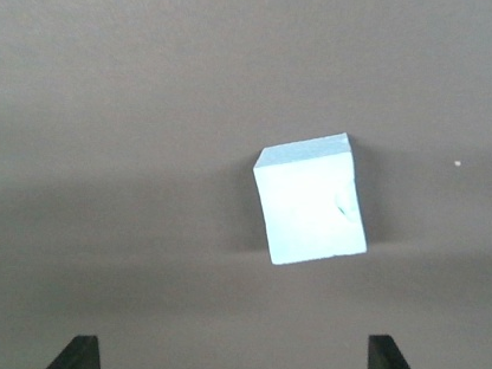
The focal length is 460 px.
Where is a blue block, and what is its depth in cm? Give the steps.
Pixel: (311, 201)
Opposite edges: (261, 208), (356, 192)
Span in pixels = √((356 - 261)² + (208 - 192)²) = 96 px
True span ≈ 5.6 cm
Distance from the camera = focal length · true span / span in pixels = 460 · 5.6 / 96 = 26.8 cm
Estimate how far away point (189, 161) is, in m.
0.326
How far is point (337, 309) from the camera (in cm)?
34.7
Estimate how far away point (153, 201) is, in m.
0.338
